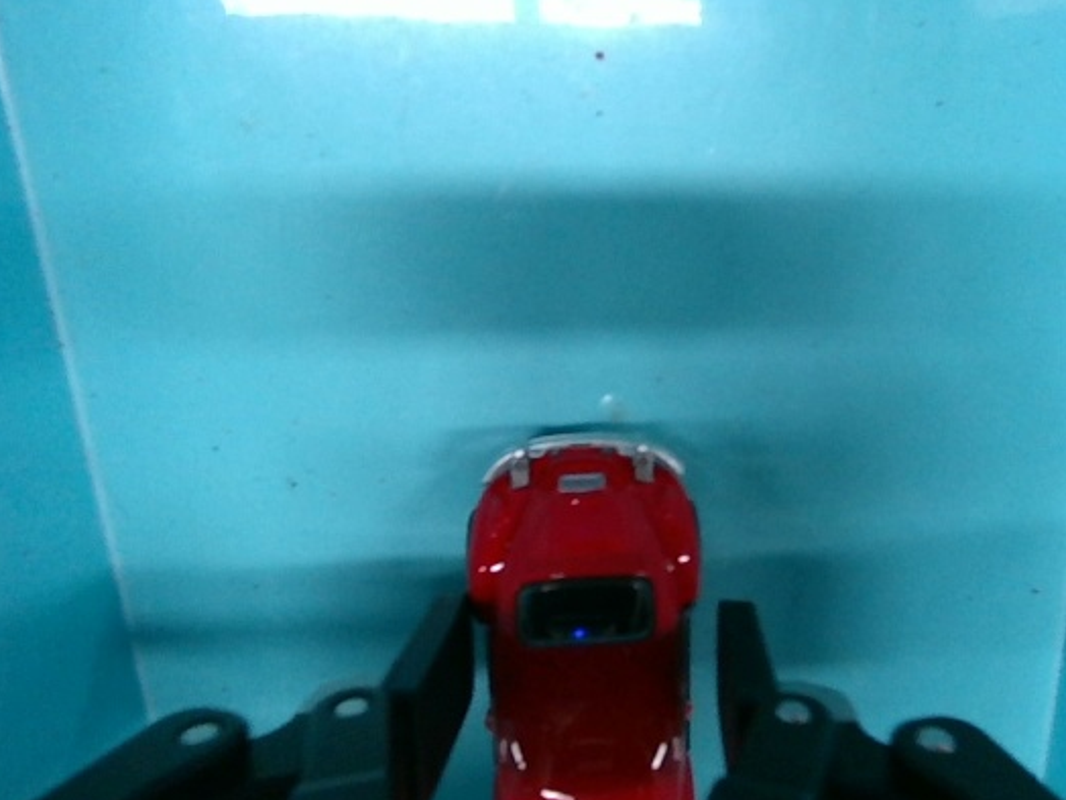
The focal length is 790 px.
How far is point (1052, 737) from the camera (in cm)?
21.2
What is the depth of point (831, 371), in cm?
17.6
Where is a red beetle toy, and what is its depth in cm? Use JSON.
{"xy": [584, 532], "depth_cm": 14.7}
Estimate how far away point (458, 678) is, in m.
0.147
